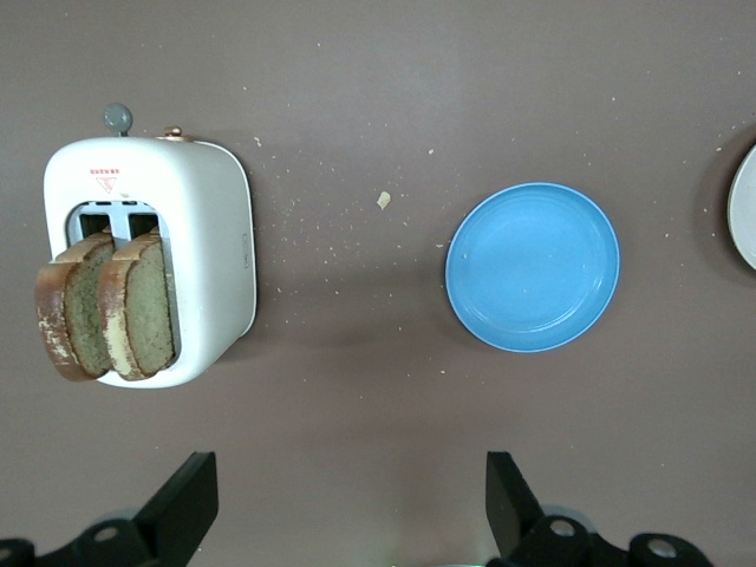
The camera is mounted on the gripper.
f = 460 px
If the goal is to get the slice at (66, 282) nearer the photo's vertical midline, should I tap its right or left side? left
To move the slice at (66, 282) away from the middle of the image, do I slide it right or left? left
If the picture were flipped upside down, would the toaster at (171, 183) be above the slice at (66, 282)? no
